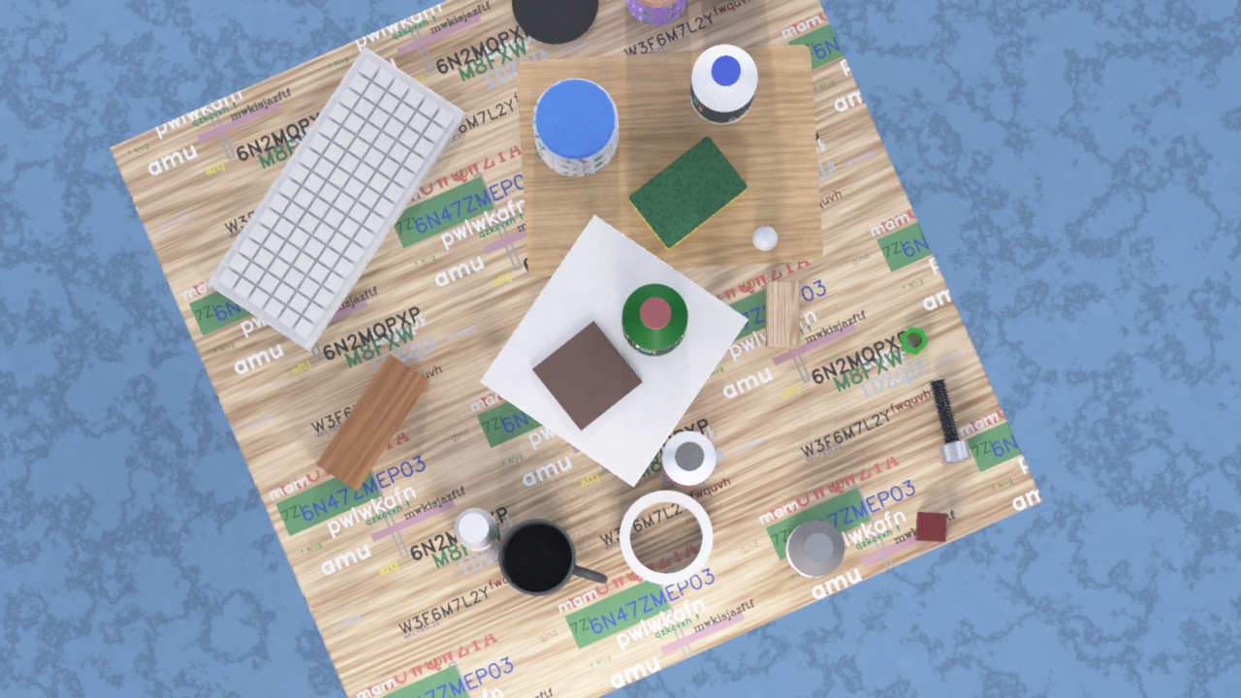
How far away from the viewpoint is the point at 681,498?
3.949m

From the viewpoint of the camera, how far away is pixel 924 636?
4.586m

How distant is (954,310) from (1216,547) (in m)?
0.743

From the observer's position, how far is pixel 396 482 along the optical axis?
3999mm

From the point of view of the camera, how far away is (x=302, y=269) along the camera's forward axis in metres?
3.998

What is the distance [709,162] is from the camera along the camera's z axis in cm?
399.2

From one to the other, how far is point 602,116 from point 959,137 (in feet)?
2.826

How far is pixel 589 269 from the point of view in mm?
3814

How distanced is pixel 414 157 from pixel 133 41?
29.81 inches

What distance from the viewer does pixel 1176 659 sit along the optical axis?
15.039 ft

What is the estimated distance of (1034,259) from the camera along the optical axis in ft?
15.156

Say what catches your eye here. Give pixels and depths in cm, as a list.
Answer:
- block (372, 422): 395.9 cm
- bottle (475, 529): 388.6 cm

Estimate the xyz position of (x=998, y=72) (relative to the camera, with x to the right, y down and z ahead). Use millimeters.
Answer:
(460, -337, 4636)

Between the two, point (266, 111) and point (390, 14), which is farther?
point (390, 14)

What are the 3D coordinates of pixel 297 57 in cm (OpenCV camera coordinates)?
(-39.4, -35.5, 463.8)

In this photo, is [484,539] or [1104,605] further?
[1104,605]

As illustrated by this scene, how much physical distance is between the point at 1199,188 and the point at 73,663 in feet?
4.856
